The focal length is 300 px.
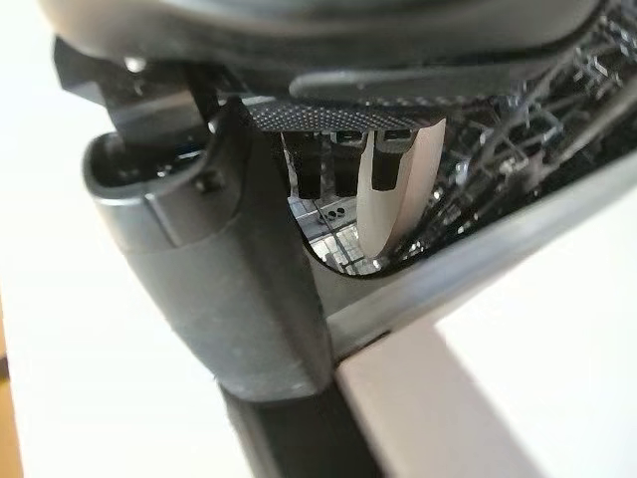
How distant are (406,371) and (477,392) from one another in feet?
0.059

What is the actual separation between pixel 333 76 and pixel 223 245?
32 millimetres

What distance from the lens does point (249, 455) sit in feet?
0.209

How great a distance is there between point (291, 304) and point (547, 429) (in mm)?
72

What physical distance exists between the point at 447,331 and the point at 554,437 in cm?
3.3

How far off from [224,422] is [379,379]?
0.138ft

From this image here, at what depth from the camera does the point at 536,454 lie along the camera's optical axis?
70mm

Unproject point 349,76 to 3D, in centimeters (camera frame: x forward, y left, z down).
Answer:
(4.9, -0.5, -2.8)

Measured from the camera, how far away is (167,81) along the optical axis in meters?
0.040

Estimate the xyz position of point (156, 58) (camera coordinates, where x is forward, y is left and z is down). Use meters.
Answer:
(0.041, 0.022, -0.026)

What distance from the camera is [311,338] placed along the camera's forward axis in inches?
2.37

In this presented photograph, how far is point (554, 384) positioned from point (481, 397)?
2.2 centimetres

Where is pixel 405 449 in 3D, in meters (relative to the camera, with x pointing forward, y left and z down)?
(0.067, -0.020, 0.045)

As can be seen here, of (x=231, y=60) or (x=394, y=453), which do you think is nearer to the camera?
(x=231, y=60)

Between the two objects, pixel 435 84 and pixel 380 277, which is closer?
pixel 435 84

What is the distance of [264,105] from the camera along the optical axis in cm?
7.1

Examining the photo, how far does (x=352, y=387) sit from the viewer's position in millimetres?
72

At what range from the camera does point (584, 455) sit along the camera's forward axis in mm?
70

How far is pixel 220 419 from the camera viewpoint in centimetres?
7.9

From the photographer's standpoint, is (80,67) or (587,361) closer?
(80,67)

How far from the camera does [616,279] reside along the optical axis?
0.322ft
